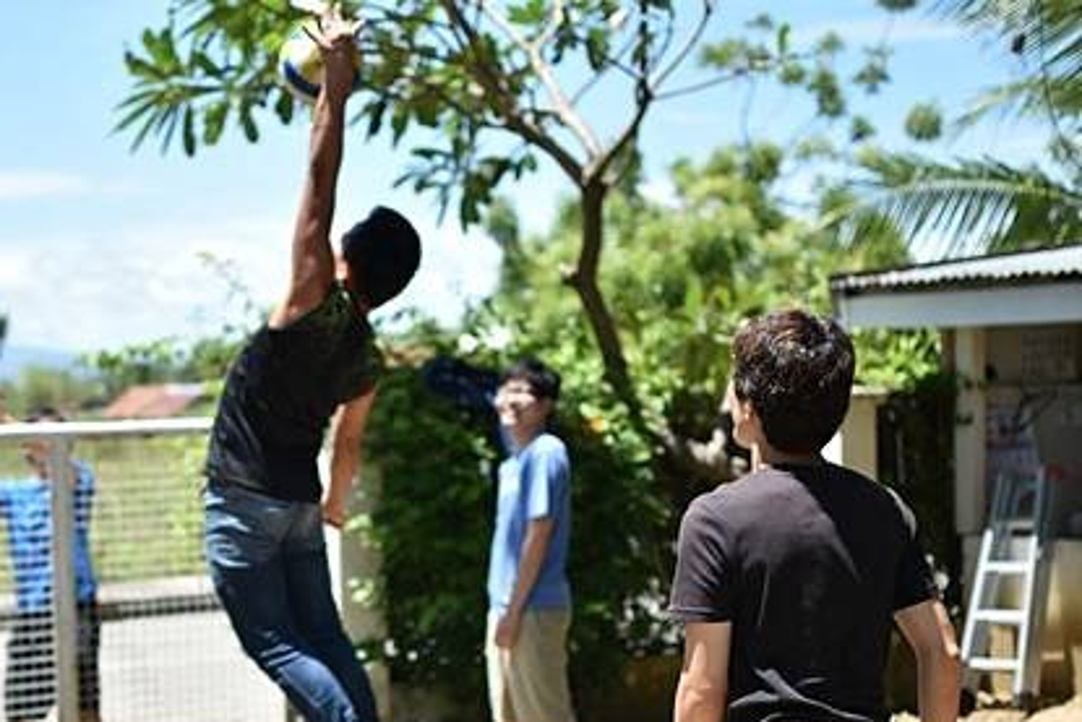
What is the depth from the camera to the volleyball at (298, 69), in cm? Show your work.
Edge pixels: (300, 29), (300, 96)
Physical size across the view ≈ 21.1 cm
Apparent size = 96 − 29 = 67 px
Focal length ≈ 1940 px
Depth = focal length × physical size ÷ apparent size = 1940 × 21.1 ÷ 67 = 611.0 cm
